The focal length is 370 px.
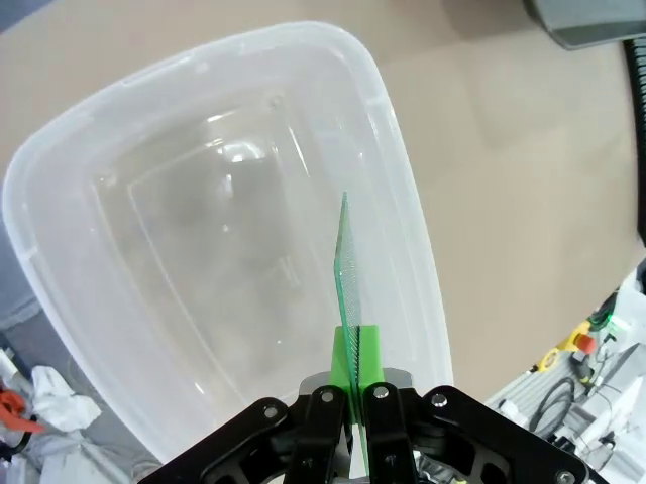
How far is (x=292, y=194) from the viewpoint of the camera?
286 mm

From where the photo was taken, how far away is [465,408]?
9.1 cm

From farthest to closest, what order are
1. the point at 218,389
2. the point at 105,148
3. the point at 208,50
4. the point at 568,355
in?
the point at 568,355, the point at 218,389, the point at 105,148, the point at 208,50

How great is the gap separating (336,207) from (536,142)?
0.259 m

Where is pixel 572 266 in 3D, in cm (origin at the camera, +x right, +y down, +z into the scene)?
(36.5, 2.8, 44.9)

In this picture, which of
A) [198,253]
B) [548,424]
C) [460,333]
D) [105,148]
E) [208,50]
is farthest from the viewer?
[548,424]

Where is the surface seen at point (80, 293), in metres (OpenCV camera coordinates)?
(-0.195, 0.037, 0.249)

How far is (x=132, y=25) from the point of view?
21.2 cm

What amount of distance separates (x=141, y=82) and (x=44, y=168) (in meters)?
0.073

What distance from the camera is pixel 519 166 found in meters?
0.361

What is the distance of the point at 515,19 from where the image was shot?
31.1 centimetres

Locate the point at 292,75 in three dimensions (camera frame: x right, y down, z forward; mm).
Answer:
(-24, -133, 261)

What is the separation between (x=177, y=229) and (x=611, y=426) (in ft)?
4.738

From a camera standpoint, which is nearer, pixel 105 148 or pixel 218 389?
pixel 105 148

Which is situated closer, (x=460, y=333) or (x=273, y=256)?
(x=273, y=256)

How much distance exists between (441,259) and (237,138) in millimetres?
227

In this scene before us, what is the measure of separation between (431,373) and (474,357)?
0.181 m

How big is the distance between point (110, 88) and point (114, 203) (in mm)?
127

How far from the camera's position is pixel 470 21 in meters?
0.296

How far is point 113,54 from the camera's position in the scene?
0.213 m

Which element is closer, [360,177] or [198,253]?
[360,177]

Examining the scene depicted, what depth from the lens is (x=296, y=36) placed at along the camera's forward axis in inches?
6.37

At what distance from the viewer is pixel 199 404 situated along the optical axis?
31.0 centimetres
